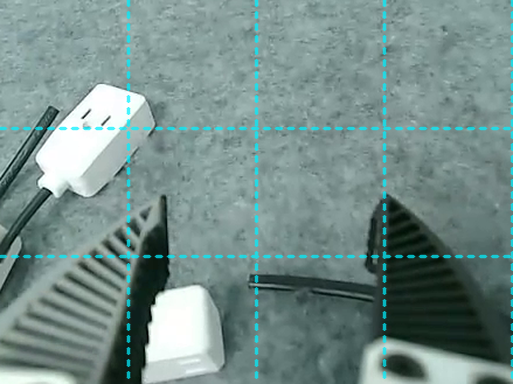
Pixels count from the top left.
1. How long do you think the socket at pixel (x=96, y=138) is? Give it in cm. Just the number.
5.5
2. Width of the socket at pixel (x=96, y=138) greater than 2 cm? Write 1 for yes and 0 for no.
1
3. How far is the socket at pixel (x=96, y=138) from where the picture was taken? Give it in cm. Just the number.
22.0
